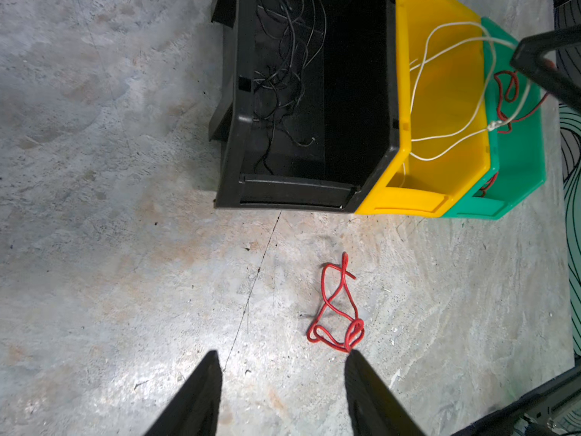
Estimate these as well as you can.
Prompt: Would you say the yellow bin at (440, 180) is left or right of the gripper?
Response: right

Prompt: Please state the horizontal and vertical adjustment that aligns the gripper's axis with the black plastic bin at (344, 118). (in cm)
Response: 5.7 right and 5.8 up

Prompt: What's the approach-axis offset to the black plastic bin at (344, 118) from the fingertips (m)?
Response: 0.173

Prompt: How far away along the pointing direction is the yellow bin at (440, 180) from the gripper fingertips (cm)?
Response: 19.5

